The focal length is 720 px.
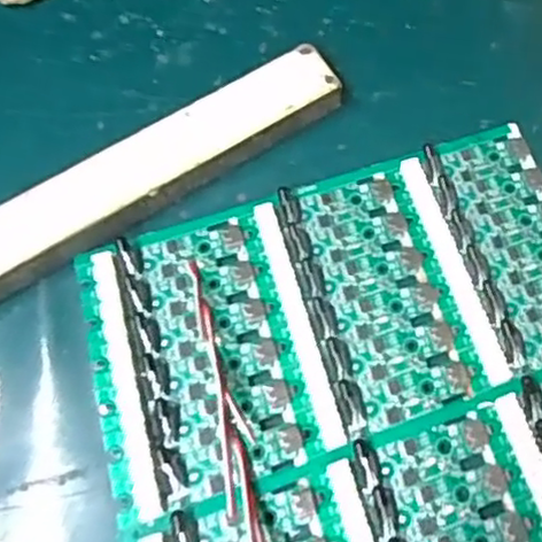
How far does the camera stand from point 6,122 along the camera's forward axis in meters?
0.331

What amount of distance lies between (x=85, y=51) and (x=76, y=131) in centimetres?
4.3

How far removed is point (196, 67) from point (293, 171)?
0.070 metres

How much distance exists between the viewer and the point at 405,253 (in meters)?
0.287

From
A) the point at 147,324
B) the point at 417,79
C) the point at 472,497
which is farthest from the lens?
the point at 417,79

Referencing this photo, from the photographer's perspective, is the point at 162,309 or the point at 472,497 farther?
the point at 162,309

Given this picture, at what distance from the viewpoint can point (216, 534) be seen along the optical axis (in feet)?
0.857

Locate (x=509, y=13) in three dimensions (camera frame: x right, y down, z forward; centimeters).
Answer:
(11.4, -12.4, 32.3)

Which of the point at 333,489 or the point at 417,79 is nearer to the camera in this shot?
the point at 333,489

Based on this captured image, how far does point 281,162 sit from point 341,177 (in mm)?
27

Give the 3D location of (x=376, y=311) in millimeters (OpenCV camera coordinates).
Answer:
(41, 15, 280)

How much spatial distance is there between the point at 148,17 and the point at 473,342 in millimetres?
211

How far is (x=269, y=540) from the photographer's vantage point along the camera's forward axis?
10.20 inches

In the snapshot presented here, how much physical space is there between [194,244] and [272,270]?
3.3 centimetres

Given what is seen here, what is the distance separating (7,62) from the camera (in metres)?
0.342

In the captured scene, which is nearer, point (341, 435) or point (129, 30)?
point (341, 435)

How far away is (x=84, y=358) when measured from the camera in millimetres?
290

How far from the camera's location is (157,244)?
0.984 feet

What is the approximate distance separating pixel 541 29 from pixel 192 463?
23.8cm

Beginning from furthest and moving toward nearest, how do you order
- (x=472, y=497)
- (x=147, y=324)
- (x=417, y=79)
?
1. (x=417, y=79)
2. (x=147, y=324)
3. (x=472, y=497)

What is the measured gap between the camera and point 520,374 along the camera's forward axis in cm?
26.4

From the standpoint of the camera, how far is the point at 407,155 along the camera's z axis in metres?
0.300

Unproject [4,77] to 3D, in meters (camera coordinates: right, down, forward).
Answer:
(-0.118, -0.088, 0.339)
